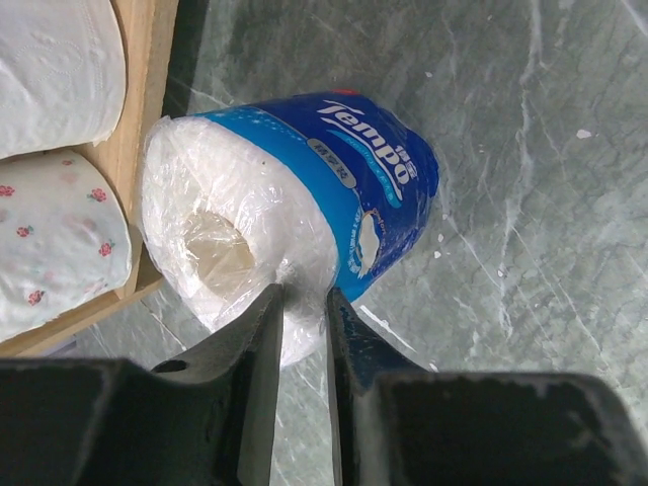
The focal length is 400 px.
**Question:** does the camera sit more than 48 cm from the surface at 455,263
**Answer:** no

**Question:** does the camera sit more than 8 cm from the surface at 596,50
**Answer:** yes

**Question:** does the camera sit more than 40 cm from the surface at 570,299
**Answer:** no

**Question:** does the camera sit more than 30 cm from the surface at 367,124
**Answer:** no

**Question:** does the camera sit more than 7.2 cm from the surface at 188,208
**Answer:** yes

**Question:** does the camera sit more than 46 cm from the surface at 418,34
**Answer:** no

